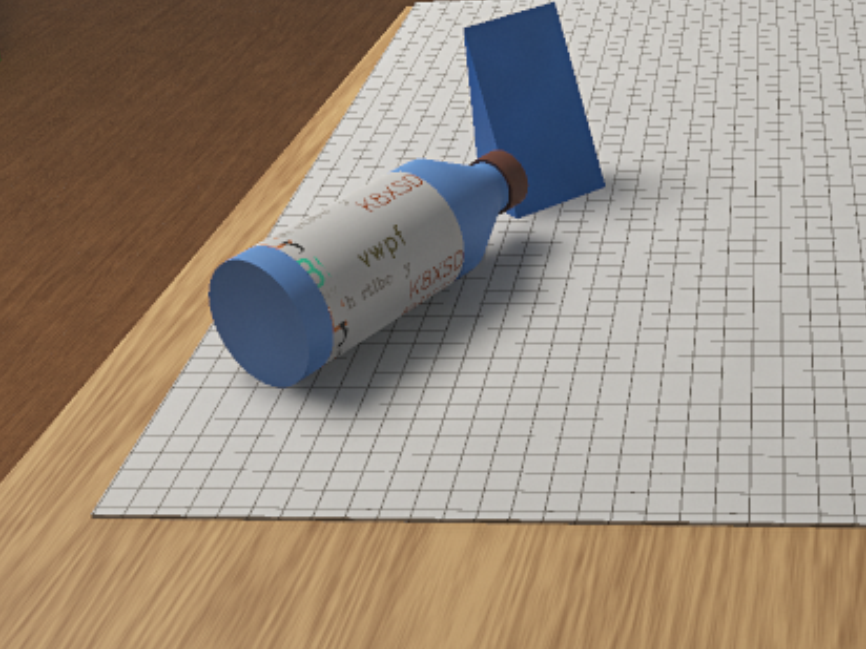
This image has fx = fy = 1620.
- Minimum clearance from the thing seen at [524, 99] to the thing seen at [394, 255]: 1.6 centimeters
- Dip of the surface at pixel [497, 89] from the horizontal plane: 70 deg
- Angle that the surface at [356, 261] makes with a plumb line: 37 deg
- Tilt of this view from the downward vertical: 62 deg
